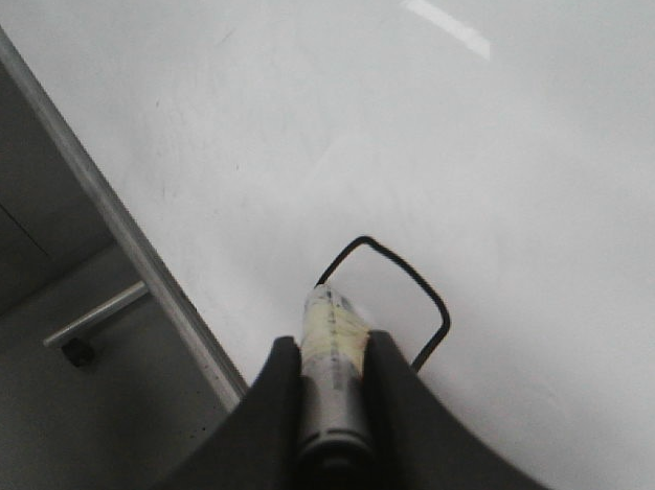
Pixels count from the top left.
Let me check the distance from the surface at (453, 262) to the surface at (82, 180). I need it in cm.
26.0 cm
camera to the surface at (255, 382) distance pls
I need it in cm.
9.2 cm
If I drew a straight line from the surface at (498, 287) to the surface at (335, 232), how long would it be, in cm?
6.9 cm
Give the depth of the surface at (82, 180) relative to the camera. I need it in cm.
33.2 cm
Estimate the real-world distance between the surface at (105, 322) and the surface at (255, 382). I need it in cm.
126.5 cm
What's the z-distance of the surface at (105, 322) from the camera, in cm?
123.7 cm
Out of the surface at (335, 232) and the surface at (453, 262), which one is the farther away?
The surface at (335, 232)
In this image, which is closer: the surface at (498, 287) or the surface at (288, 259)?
The surface at (498, 287)
